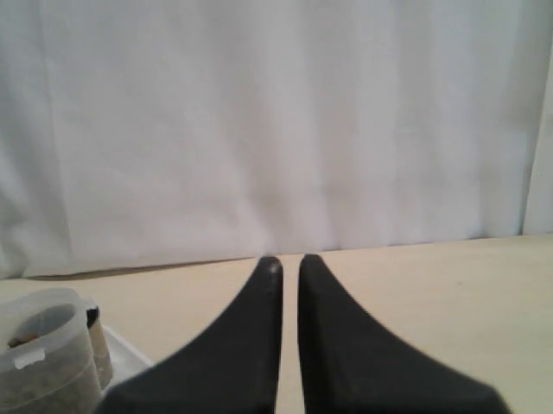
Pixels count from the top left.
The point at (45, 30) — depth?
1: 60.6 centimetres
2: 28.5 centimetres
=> 1: 60.6 centimetres
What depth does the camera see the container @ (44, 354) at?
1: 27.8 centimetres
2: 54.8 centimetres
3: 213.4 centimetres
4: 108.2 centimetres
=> 1: 27.8 centimetres
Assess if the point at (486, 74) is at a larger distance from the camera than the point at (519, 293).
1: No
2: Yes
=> 2: Yes
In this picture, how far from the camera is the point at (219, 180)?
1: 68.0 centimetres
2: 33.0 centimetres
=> 1: 68.0 centimetres
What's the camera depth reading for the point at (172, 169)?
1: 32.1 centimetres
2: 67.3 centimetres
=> 2: 67.3 centimetres
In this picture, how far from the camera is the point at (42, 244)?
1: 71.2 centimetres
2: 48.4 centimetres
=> 1: 71.2 centimetres
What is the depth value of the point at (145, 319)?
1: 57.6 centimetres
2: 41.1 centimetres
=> 1: 57.6 centimetres
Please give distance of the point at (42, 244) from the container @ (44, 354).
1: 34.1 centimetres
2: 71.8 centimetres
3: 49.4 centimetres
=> 3: 49.4 centimetres
